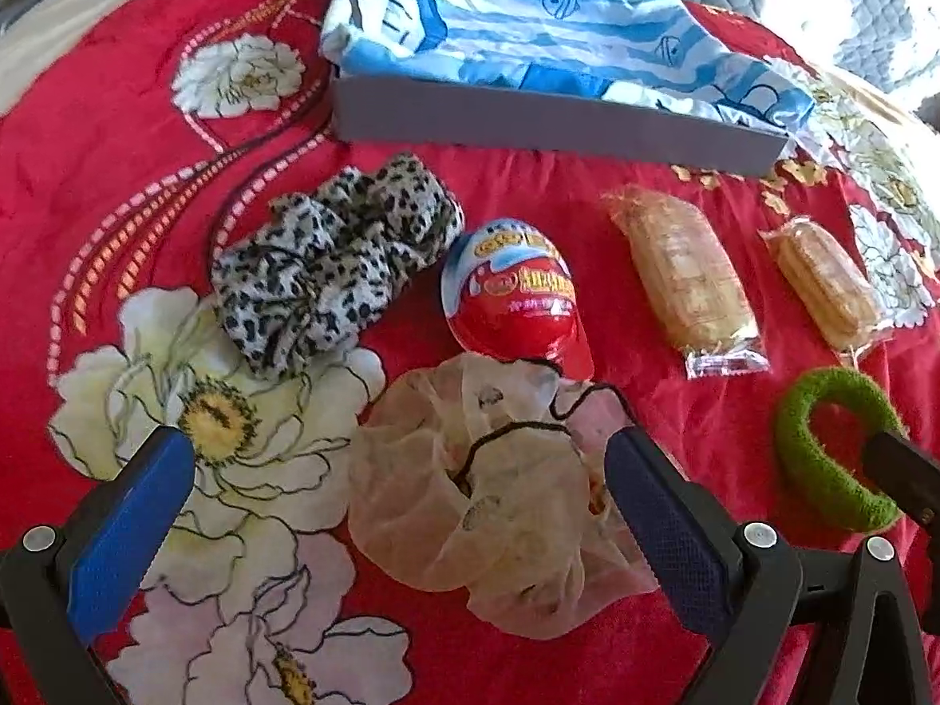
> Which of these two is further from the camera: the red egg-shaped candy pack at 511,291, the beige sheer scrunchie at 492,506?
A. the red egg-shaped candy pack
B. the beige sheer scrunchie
A
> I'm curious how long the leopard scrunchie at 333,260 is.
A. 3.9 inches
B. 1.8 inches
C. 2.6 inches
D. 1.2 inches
A
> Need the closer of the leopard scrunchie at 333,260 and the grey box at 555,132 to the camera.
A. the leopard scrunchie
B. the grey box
A
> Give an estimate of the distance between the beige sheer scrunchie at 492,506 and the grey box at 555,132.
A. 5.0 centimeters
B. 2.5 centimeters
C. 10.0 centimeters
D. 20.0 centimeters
D
